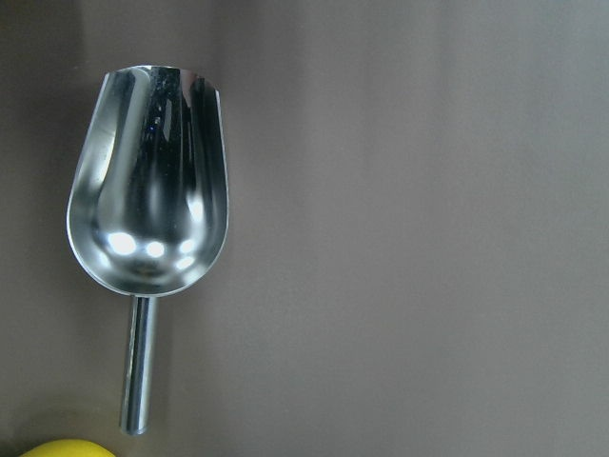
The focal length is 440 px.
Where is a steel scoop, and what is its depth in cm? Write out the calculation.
Pixel: (148, 204)
Opposite edges: (68, 229), (211, 265)
Span in pixels = √((211 − 68)² + (265 − 229)²) = 147 px
True span ≈ 8.9 cm
Depth = focal length × true span ÷ span in pixels = 440 × 8.9 ÷ 147 = 26.6 cm
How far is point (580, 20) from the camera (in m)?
0.312
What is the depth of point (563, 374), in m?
0.380
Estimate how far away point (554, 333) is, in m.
0.369
